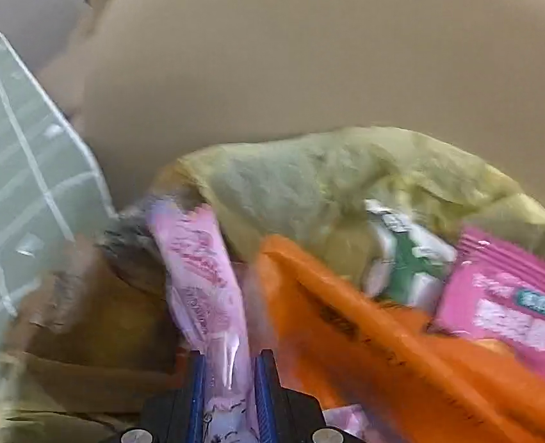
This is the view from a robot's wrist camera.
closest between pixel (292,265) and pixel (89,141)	pixel (292,265)
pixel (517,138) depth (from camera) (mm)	131
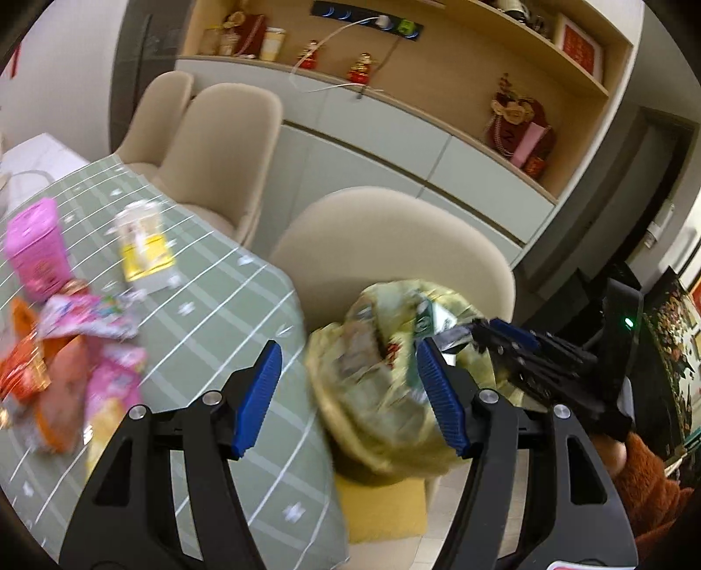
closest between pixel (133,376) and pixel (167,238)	pixel (133,376)
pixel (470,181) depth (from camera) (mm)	745
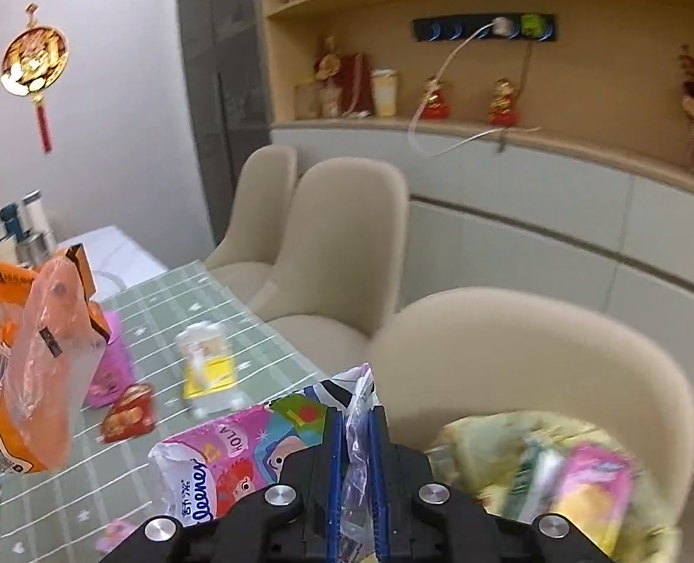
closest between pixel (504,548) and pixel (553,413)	pixel (504,548)
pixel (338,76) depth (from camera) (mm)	1380
